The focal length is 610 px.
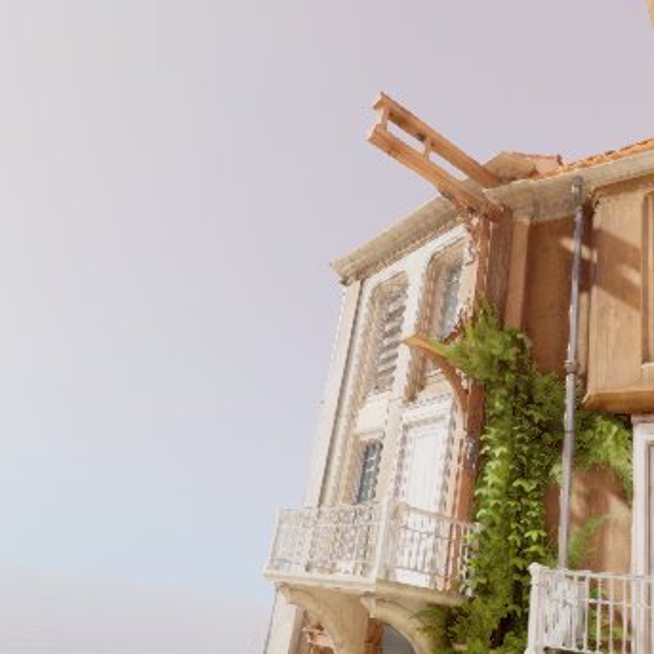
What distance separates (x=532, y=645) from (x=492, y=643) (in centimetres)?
207

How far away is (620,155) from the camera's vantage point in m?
10.5

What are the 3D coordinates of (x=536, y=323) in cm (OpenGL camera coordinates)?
(386, 5, -1078)

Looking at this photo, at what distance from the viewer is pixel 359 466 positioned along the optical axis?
13.9m

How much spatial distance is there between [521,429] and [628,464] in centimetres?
181

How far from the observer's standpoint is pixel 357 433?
46.3 feet

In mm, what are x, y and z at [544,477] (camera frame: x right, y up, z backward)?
(3541, -2451, -9336)

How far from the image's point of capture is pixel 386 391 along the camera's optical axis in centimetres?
1386

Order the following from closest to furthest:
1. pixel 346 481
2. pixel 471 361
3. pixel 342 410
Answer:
pixel 471 361
pixel 346 481
pixel 342 410

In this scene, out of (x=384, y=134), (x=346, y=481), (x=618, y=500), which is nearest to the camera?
(x=618, y=500)

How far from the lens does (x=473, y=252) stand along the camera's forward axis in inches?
445

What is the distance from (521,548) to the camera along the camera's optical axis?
29.3 ft

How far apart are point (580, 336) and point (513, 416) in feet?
6.04

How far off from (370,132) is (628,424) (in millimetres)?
6511

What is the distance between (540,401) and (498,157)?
5.06 metres

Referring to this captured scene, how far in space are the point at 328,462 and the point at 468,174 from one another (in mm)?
7155

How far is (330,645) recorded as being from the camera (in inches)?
451

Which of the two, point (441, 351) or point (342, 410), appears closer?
point (441, 351)

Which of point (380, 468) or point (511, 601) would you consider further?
point (380, 468)

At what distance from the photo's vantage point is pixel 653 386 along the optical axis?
327 inches

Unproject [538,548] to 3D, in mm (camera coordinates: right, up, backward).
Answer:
(3244, -3386, -8715)

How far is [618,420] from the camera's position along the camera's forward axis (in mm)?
8994

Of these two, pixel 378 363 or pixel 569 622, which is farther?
pixel 378 363
